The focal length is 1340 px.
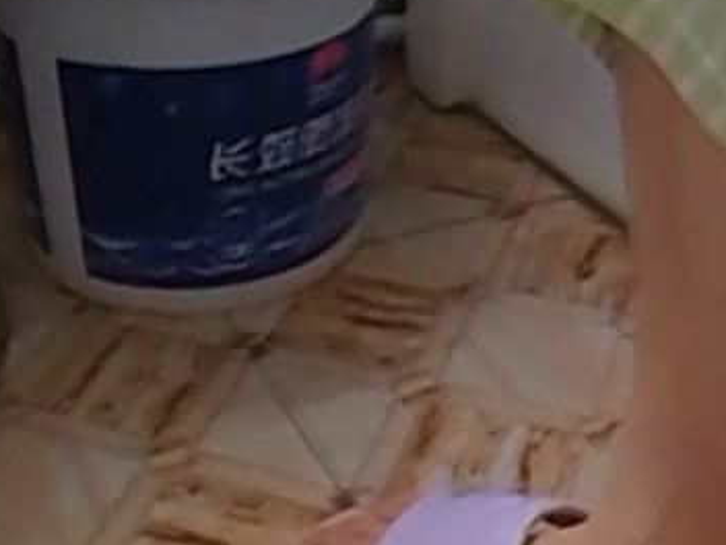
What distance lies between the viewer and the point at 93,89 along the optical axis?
2.376 feet

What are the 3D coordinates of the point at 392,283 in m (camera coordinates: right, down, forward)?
(0.019, 0.007, 0.853)

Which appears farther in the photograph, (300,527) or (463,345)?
(463,345)

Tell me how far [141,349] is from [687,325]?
1.362ft

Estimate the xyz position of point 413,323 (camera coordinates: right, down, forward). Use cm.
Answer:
(3.1, 3.1, 82.2)

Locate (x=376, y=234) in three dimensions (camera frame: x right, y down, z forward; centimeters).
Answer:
(0.9, -2.6, 90.9)

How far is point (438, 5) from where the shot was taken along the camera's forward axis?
1.070 meters

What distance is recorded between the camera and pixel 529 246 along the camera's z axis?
2.907 feet

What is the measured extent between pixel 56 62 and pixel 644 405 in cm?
39.9

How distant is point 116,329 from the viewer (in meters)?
0.808

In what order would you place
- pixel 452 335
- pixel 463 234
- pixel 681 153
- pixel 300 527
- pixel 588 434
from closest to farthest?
1. pixel 681 153
2. pixel 300 527
3. pixel 588 434
4. pixel 452 335
5. pixel 463 234

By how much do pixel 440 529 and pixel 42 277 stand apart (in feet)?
1.133

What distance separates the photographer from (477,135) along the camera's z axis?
1039 mm

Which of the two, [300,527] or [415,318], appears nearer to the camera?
[300,527]

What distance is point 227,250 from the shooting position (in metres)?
0.791

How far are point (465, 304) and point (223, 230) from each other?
0.533ft

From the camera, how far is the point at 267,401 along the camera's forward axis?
0.755m

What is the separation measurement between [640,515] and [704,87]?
0.586 ft

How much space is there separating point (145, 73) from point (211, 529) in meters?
0.242

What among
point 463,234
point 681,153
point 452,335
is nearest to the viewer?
point 681,153

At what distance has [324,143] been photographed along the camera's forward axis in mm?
798

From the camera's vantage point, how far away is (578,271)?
2.853 ft

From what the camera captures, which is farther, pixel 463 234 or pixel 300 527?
pixel 463 234
